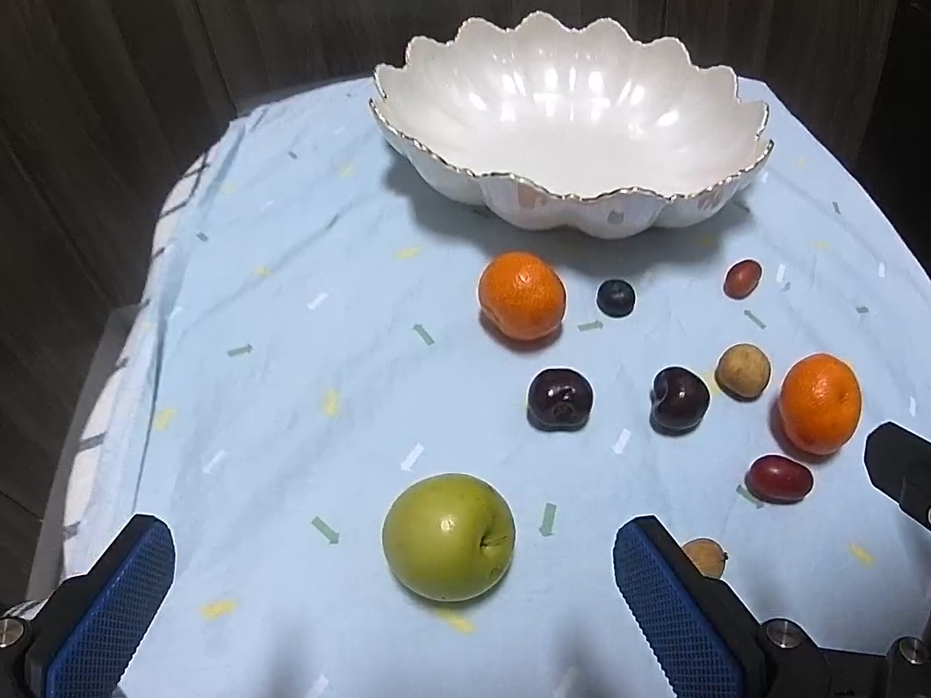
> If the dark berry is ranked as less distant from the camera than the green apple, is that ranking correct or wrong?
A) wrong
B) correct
A) wrong
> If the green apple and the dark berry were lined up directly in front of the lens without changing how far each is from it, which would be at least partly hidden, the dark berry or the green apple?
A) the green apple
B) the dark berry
B) the dark berry
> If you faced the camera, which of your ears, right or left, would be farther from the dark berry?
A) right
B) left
A) right
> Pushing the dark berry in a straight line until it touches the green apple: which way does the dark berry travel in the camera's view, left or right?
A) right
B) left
B) left
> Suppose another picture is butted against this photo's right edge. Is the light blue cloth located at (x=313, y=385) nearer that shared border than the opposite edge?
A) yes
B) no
B) no
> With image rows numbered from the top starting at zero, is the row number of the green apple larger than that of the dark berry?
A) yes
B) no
A) yes
